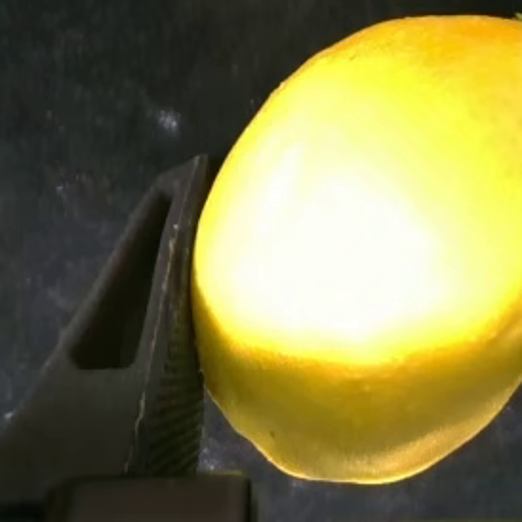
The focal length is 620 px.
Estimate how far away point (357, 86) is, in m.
0.09
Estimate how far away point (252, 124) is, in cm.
9.8
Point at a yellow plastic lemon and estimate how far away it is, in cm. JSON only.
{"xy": [399, 214], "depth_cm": 8.3}
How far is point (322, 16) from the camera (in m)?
0.13
